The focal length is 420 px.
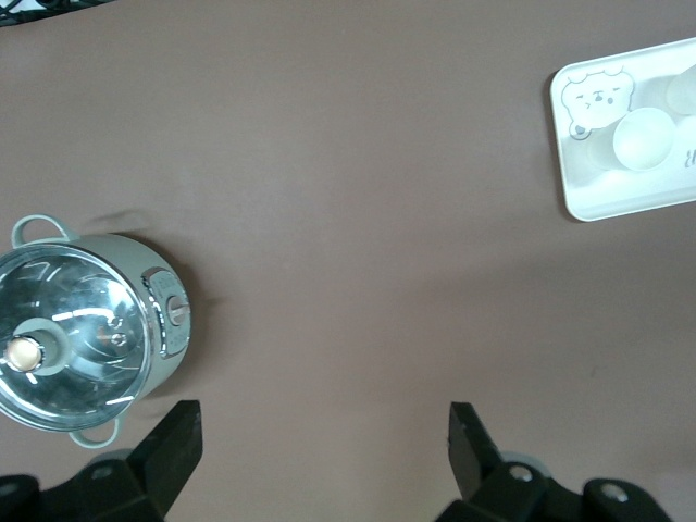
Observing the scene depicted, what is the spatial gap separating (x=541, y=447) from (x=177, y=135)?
734mm

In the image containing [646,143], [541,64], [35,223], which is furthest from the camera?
[35,223]

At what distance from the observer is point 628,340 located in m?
0.637

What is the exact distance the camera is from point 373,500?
68.0cm

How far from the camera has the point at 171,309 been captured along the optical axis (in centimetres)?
55.8

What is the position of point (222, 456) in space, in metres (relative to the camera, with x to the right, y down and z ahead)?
(-0.209, 0.308, 0.678)

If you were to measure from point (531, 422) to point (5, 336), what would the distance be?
2.471ft

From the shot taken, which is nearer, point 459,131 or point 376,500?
point 459,131

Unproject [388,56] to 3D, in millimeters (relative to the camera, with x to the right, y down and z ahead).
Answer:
(53, -298, 596)

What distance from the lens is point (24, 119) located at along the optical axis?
619mm

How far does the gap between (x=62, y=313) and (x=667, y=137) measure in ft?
2.704

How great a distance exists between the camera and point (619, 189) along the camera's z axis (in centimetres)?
60.7

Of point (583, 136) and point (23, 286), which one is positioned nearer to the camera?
point (23, 286)

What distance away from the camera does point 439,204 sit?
0.620 metres

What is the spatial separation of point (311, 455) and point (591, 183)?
59.4 centimetres

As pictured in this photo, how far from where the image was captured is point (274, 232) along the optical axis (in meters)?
0.631

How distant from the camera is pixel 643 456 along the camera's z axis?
658mm

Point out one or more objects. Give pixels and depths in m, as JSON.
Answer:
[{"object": "tray", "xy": [609, 200], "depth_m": 0.609}, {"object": "cup", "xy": [644, 140], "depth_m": 0.527}]
